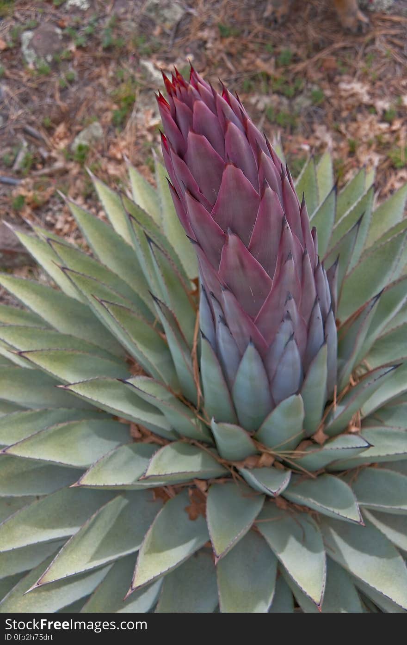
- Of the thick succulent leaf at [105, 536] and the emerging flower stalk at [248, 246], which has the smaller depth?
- That's the emerging flower stalk.
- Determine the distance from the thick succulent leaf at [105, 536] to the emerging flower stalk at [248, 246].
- Best guess: 49.8 centimeters.
